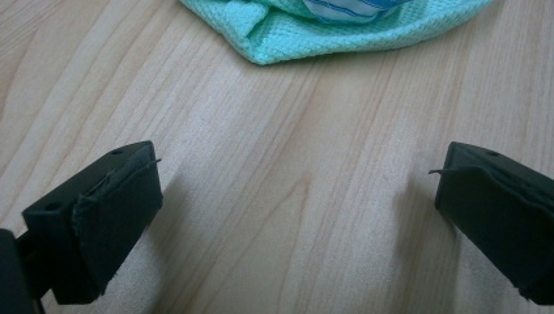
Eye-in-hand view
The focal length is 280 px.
Of the spot at pixel (x=538, y=204) and the spot at pixel (x=244, y=194), the camera is closer to the spot at pixel (x=538, y=204).
Between the spot at pixel (x=414, y=203) and the spot at pixel (x=497, y=15), the one more in the foreground is the spot at pixel (x=414, y=203).
The z-distance from the camera to the spot at pixel (x=439, y=64) is 0.12 m.
The spot at pixel (x=244, y=194) lies at a distance from the spot at pixel (x=497, y=15) of about 0.14 m.
From where the picture was taken, the spot at pixel (x=259, y=55) is about 0.12 m away.
Along the camera's viewing axis, the spot at pixel (x=471, y=157) is 0.07 m out.
